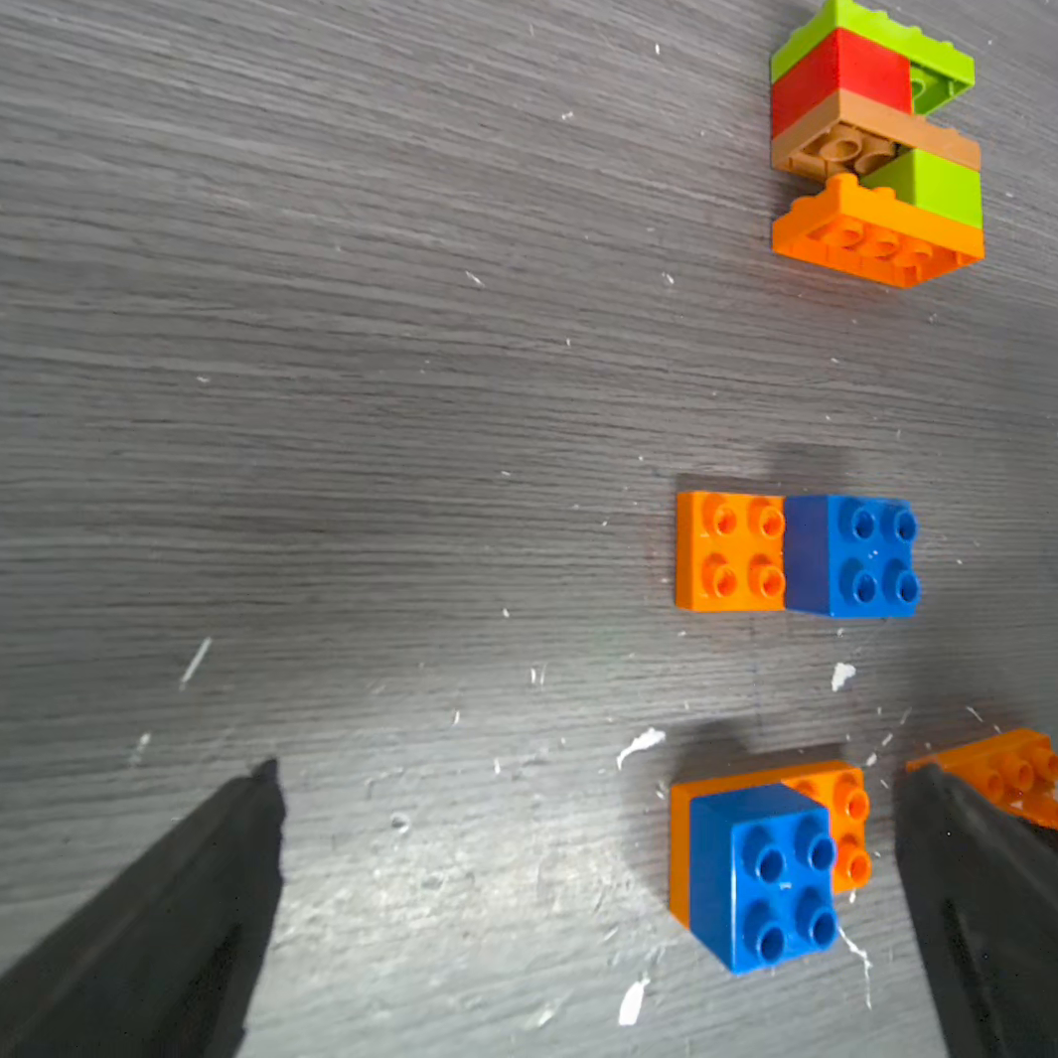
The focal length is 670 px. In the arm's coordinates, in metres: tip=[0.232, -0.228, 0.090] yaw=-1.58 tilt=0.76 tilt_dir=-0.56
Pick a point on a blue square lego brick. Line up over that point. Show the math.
Blue square lego brick: pixel (764, 919)
Spot straight below the gripper: (443, 710)
Offset right in the picture ~ 0.069 m
Offset up in the picture ~ -0.045 m
Picture right, in the arm's axes = (cos(yaw), sin(yaw)) = (cos(-1.58), sin(-1.58)) = (-0.009, -1.000)
Picture up, in the arm's axes = (-sin(yaw), cos(yaw)) = (1.000, -0.009)
Move = offset right * picture right + offset up * picture up = 0.069 * (-0.009, -1.000) + (-0.045) * (1.000, -0.009) = (-0.046, -0.069) m
New position = tip + move = (0.232, -0.228) + (-0.046, -0.069) = (0.186, -0.297) m
Distance to move = sqrt((-0.046)**2 + (-0.069)**2) = 0.083 m
Lined up to begin with (within 0.02 m)? 0.083 >= 0.02, so no
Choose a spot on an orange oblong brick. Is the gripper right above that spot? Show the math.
Orange oblong brick: pixel (850, 227)
Spot straight below the gripper: (443, 710)
Offset right in the picture ~ 0.118 m
Offset up in the picture ~ 0.129 m
Picture right, in the arm's axes = (cos(yaw), sin(yaw)) = (cos(-1.58), sin(-1.58)) = (-0.009, -1.000)
Picture up, in the arm's axes = (-sin(yaw), cos(yaw)) = (1.000, -0.009)
Move = offset right * picture right + offset up * picture up = 0.118 * (-0.009, -1.000) + 0.129 * (1.000, -0.009) = (0.128, -0.119) m
New position = tip + move = (0.232, -0.228) + (0.128, -0.119) = (0.360, -0.347) m
Distance to move = sqrt(0.128**2 + (-0.119)**2) = 0.175 m
Lined up (within 0.02 m)? 0.175 >= 0.02, so no
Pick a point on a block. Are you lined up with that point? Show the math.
Block: pixel (731, 529)
Spot straight below the gripper: (443, 710)
Offset right in the picture ~ 0.077 m
Offset up in the picture ~ 0.041 m
Picture right, in the arm's axes = (cos(yaw), sin(yaw)) = (cos(-1.58), sin(-1.58)) = (-0.009, -1.000)
Picture up, in the arm's axes = (-sin(yaw), cos(yaw)) = (1.000, -0.009)
Move = offset right * picture right + offset up * picture up = 0.077 * (-0.009, -1.000) + 0.041 * (1.000, -0.009) = (0.040, -0.077) m
New position = tip + move = (0.232, -0.228) + (0.040, -0.077) = (0.272, -0.305) m
Distance to move = sqrt(0.040**2 + (-0.077)**2) = 0.087 m
Lined up (within 0.02 m)? 0.087 >= 0.02, so no
